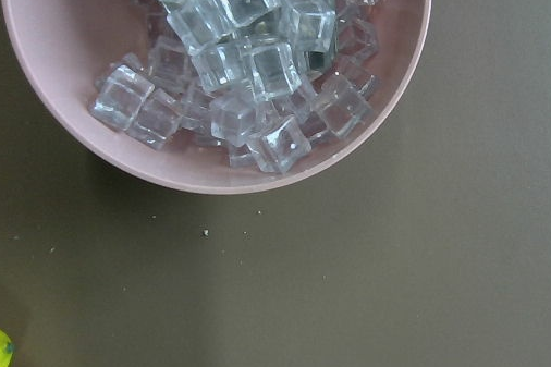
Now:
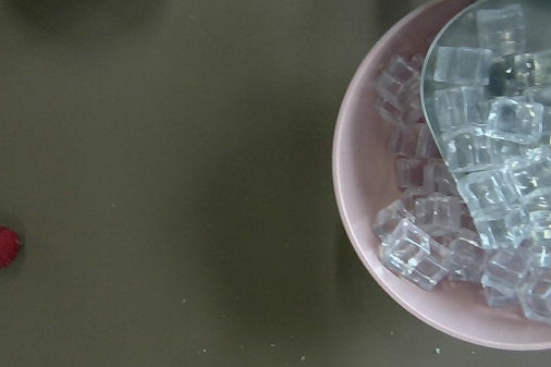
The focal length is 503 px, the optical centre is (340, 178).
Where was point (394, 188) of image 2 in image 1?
[141, 44]
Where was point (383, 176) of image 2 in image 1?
[123, 32]
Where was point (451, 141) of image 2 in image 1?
out of view
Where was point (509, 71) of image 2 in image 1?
out of view
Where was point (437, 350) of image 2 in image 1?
[205, 232]
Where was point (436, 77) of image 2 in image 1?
out of view
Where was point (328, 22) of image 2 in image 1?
out of view
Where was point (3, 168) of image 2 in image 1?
out of view
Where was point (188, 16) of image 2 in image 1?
out of view
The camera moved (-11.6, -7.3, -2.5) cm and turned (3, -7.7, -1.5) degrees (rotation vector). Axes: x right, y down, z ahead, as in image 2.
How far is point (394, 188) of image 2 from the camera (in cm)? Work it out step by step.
In image 1: (141, 44)
Lens distortion: small
With the camera's turn undone = (141, 44) rotated by (-3, 7.7, 1.5) degrees = (221, 73)
Shift in x = 221 − 394 = -173 px
Pixels from centre = 221 − 340 = -119 px
Depth = (focal length × move right − pixels from centre × move ahead) ÷ shift = (503 × (-11.6) − (-119) × (-2.5)) ÷ (-173) = (-5834.8 − 297.5) ÷ (-173) = -6132.3 ÷ (-173) = 35.4 cm
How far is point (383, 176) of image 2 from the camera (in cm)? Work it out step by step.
In image 1: (123, 32)
Lens distortion: small
With the camera's turn undone = (123, 32) rotated by (-3, 7.7, 1.5) degrees = (205, 62)
Shift in x = 205 − 383 = -178 px
Pixels from centre = 205 − 340 = -135 px
Depth = (focal length × move right − pixels from centre × move ahead) ÷ shift = (503 × (-11.6) − (-135) × (-2.5)) ÷ (-178) = (-5834.8 − 337.5) ÷ (-178) = -6172.3 ÷ (-178) = 34.7 cm
